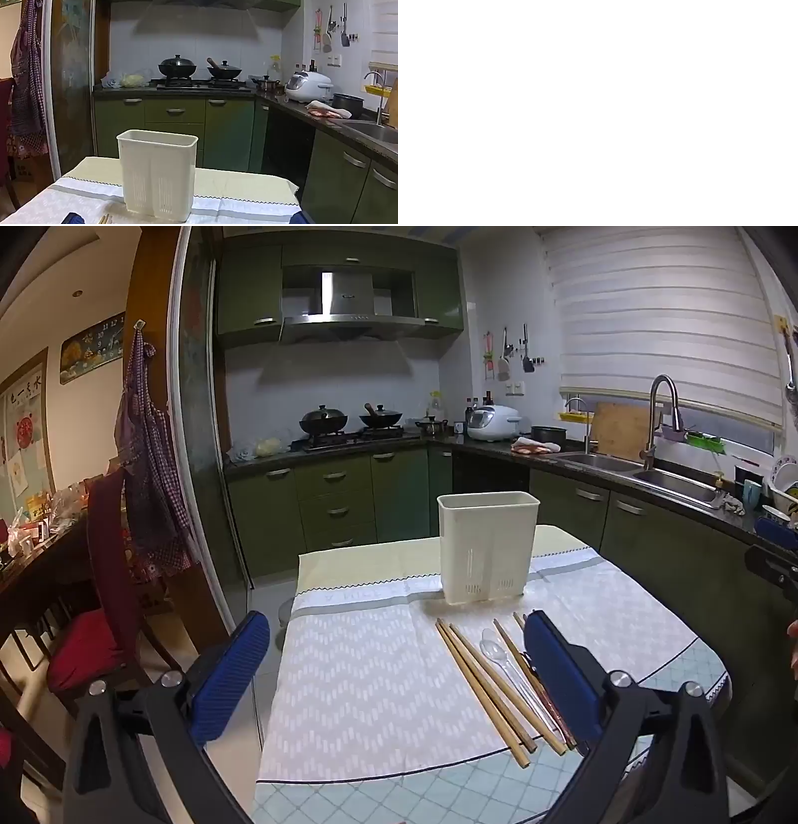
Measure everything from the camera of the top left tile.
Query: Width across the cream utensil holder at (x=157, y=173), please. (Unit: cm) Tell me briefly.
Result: Measured across, the cream utensil holder at (x=157, y=173) comes to 14.1 cm.
